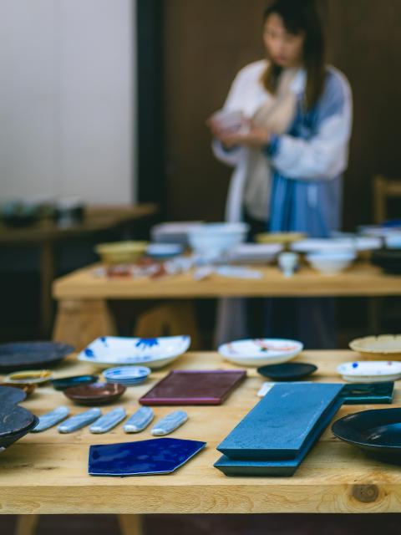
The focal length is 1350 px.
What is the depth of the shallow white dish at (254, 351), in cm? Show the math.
Edge pixels: (217, 353), (302, 350)
Actual size ≈ 17.1 cm
Size in pixels = sqrt((302 - 217)^2 + (353 - 350)^2) = 85 px
Distance from the camera = focal length * actual size / size in pixels = 1350 * 17.1 / 85 = 271.6 cm
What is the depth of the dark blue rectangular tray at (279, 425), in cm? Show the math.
Edge pixels: (217, 450), (342, 385)
Actual size ≈ 22.7 cm
Size in pixels = sqrt((342 - 217)^2 + (450 - 385)^2) = 141 px
Distance from the camera = focal length * actual size / size in pixels = 1350 * 22.7 / 141 = 217.3 cm
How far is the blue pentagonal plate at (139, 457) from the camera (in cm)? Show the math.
Edge pixels: (88, 456), (204, 448)
Actual size ≈ 18.4 cm
Size in pixels = sqrt((204 - 88)^2 + (456 - 448)^2) = 116 px
Distance from the camera = focal length * actual size / size in pixels = 1350 * 18.4 / 116 = 214.1 cm
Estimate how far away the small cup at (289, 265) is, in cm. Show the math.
Edge pixels: (287, 251), (287, 276)
Actual size ≈ 7.2 cm
Size in pixels = 276 - 251 = 25 px
Distance from the camera = focal length * actual size / size in pixels = 1350 * 7.2 / 25 = 388.8 cm
